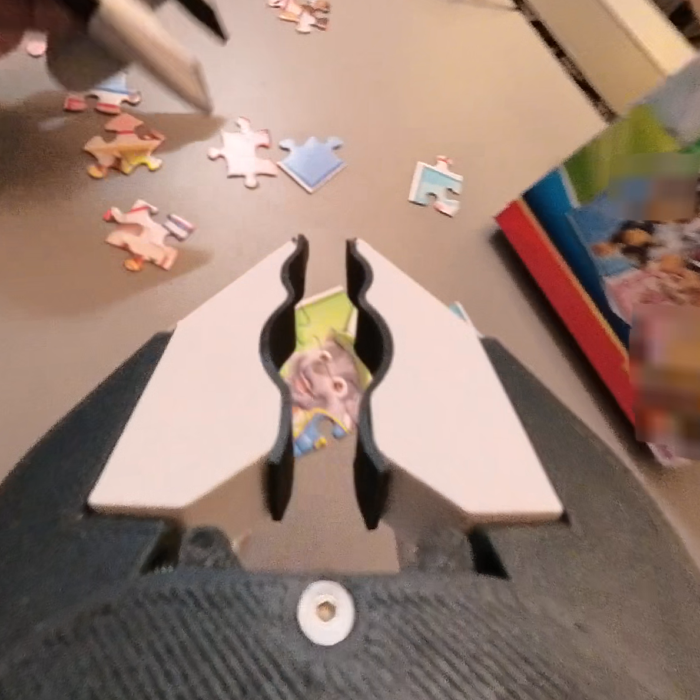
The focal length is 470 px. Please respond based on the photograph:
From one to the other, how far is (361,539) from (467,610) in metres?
0.21

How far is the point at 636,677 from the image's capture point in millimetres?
52

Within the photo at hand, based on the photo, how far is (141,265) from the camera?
26.0 cm

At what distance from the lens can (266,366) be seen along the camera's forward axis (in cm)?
8.8

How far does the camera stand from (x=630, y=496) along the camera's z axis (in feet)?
0.23

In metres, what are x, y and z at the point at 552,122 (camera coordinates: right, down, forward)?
(0.169, -0.195, 0.381)

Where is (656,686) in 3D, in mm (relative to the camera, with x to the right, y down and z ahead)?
(29, 31, 51)

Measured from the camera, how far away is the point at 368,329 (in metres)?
0.11

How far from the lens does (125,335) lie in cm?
24.9

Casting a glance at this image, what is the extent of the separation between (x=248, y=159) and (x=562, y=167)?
0.646 feet

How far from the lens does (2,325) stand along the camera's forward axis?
234 mm

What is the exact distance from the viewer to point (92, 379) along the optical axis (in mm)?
239

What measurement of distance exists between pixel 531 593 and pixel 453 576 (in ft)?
0.03

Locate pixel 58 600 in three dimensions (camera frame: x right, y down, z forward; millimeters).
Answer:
(-34, 28, 57)

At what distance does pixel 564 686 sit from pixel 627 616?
0.046 feet

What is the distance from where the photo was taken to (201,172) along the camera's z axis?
286 mm
